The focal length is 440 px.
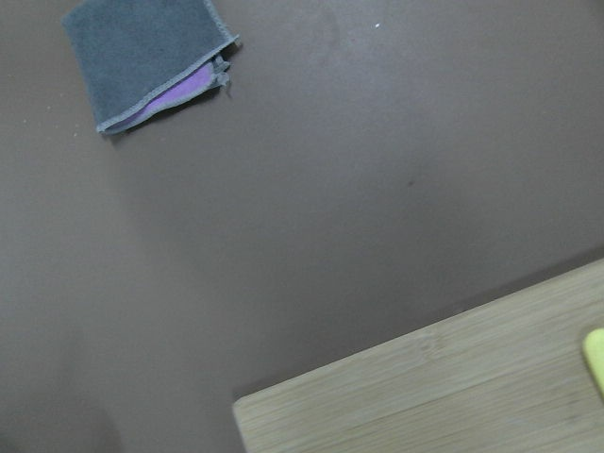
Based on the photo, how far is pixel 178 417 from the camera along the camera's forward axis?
334mm

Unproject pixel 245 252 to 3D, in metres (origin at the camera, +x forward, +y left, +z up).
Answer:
(0.336, 0.044, -0.021)

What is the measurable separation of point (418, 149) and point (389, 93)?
4.8 cm

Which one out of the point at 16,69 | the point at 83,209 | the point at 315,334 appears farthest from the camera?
the point at 16,69

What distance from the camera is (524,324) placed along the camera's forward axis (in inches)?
10.69

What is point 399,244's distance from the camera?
0.311 m

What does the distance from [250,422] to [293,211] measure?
0.153 m

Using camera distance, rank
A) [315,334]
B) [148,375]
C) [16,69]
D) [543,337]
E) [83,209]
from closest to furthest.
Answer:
[543,337] < [315,334] < [148,375] < [83,209] < [16,69]

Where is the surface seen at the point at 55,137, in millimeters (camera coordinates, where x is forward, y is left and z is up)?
(385, 219, 78)

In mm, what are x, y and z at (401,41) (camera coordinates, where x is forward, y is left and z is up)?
(325, -73, 137)

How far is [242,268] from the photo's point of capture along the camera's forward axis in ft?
1.099

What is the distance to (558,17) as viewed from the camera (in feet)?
0.990

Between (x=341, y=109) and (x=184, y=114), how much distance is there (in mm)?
130

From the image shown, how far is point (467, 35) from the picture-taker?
314 mm

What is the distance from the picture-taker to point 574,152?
0.291m

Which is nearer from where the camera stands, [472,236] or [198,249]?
[472,236]

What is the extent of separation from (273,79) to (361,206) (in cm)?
12.4

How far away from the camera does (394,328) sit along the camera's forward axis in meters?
0.305

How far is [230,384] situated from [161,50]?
10.73 inches

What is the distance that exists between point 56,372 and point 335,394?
0.777ft

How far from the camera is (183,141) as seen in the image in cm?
35.7

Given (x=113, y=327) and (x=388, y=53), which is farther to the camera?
(x=113, y=327)

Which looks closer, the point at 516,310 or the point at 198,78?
the point at 516,310
